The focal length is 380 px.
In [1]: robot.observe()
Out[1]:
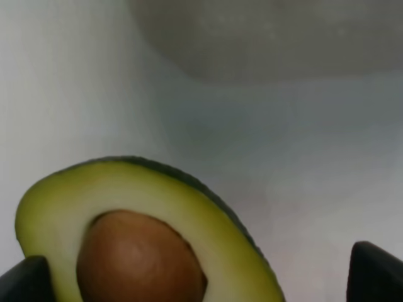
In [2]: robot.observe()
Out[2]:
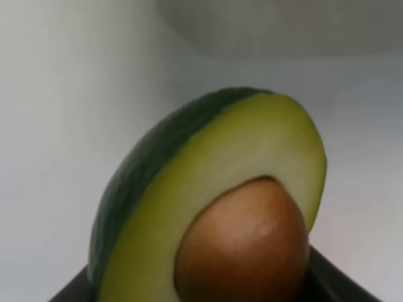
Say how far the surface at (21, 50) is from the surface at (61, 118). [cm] around 3.0 cm
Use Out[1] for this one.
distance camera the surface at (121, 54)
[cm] around 13.8 cm
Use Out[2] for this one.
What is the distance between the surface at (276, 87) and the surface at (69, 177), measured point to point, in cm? around 9.8 cm
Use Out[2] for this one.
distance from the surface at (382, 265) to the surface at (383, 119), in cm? around 7.3 cm
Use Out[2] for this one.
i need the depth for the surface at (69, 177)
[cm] around 16.9 cm
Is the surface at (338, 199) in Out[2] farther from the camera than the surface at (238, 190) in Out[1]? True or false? true
